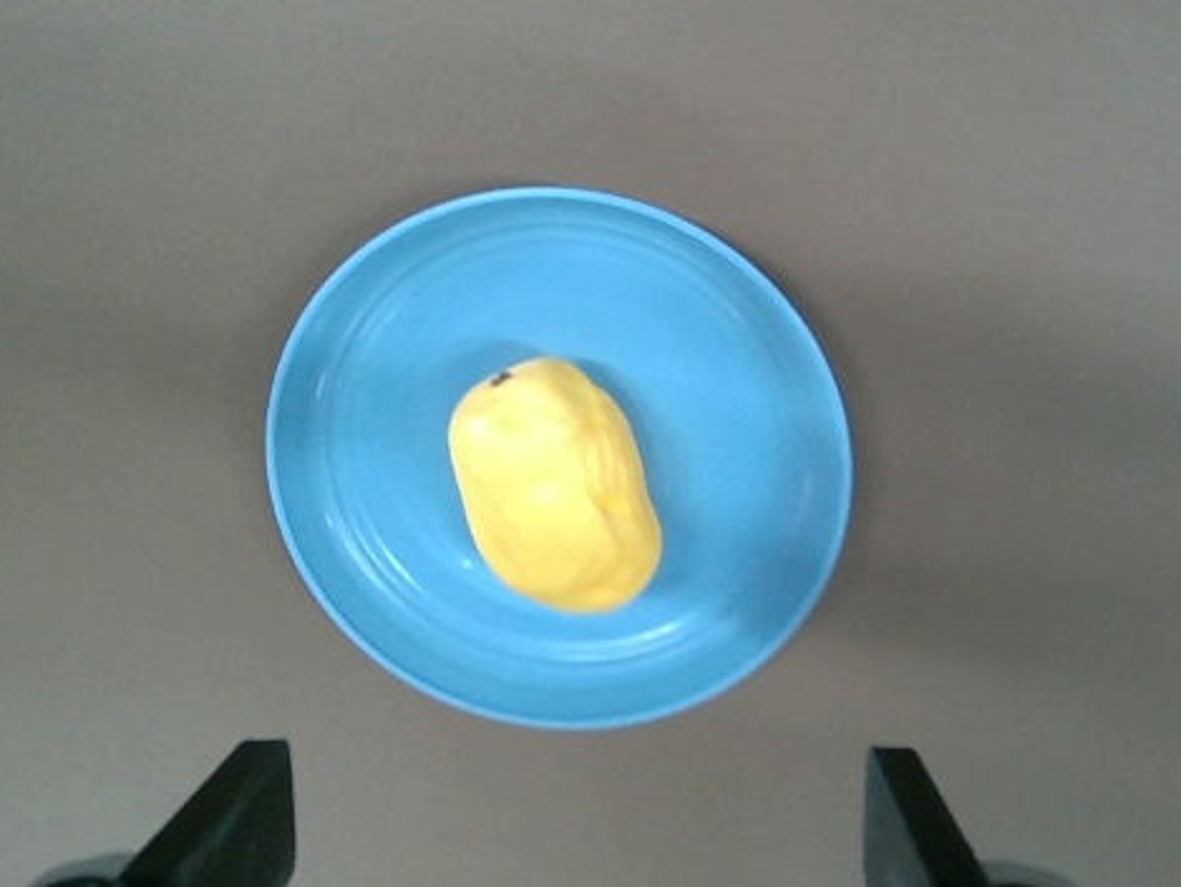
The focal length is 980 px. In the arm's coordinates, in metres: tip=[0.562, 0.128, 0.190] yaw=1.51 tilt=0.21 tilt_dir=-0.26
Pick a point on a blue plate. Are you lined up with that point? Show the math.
Blue plate: at (482, 283)
Where the gripper would land: (635, 442)
Gap right in the image ≈ -0.052 m
Gap up in the image ≈ 0.047 m
Image right, in the arm's axes = (cos(yaw), sin(yaw)) = (cos(1.51), sin(1.51)) = (0.061, 0.998)
Image up, in the arm's axes = (-sin(yaw), cos(yaw)) = (-0.998, 0.061)
Move = gap right · image right + gap up · image up = -0.052 · (0.061, 0.998) + 0.047 · (-0.998, 0.061) = (-0.050, -0.049) m
New position = tip + move = (0.562, 0.128) + (-0.050, -0.049) = (0.512, 0.079) m
Length of the move = √((-0.050)² + (-0.049)²) = 0.070 m
Lined up (within 0.02 m)? 0.070 ≥ 0.02, so no
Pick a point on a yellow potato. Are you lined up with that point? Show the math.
Yellow potato: at (542, 444)
Where the gripper would land: (635, 442)
Gap right in the image ≈ -0.027 m
Gap up in the image ≈ 0.005 m
Image right, in the arm's axes = (cos(yaw), sin(yaw)) = (cos(1.51), sin(1.51)) = (0.061, 0.998)
Image up, in the arm's axes = (-sin(yaw), cos(yaw)) = (-0.998, 0.061)
Move = gap right · image right + gap up · image up = -0.027 · (0.061, 0.998) + 0.005 · (-0.998, 0.061) = (-0.007, -0.027) m
New position = tip + move = (0.562, 0.128) + (-0.007, -0.027) = (0.555, 0.101) m
Length of the move = √((-0.007)² + (-0.027)²) = 0.028 m
Lined up (within 0.02 m)? 0.028 ≥ 0.02, so no
